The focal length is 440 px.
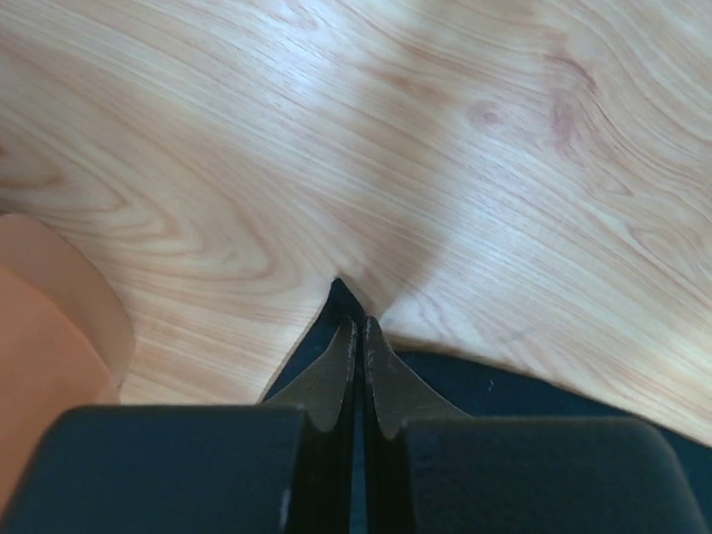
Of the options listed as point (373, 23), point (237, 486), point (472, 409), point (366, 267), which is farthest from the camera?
point (472, 409)

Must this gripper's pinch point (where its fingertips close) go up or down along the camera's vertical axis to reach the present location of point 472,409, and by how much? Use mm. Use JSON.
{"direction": "down", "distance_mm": 34}

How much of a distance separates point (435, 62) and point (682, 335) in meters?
0.124

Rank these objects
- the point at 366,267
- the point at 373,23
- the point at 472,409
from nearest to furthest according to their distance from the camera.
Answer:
the point at 373,23 → the point at 366,267 → the point at 472,409

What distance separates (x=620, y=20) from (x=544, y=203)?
47 mm

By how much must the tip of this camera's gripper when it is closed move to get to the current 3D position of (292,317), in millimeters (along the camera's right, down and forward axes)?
(-24, -4, 5)

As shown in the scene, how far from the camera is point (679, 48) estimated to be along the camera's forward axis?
10.2cm

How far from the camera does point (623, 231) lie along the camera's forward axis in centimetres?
12.8

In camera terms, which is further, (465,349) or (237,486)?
(465,349)

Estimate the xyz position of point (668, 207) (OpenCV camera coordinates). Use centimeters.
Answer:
(8.7, -1.8, 12.3)

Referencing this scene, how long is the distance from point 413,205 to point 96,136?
9.3 cm

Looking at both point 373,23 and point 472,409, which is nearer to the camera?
point 373,23

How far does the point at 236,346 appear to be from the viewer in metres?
0.164

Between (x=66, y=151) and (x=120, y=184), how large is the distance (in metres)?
0.017

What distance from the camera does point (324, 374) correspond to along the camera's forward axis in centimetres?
9.5

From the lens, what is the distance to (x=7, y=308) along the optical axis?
114 millimetres

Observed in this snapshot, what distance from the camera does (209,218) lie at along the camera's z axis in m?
0.135

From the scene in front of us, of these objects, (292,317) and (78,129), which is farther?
(292,317)

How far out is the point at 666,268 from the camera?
133 millimetres

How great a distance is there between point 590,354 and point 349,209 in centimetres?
10.1

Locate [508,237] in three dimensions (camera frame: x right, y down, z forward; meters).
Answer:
(0.044, -0.010, 0.132)

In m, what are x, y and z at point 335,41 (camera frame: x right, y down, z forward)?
(-0.007, -0.056, 0.106)

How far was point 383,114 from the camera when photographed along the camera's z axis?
0.115m

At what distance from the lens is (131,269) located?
14.8 cm

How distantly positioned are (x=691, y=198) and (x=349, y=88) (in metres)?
0.100

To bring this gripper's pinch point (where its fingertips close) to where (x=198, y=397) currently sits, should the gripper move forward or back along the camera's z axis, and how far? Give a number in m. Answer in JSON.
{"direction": "forward", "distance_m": 0.032}

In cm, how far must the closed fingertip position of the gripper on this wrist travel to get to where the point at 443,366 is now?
3.5
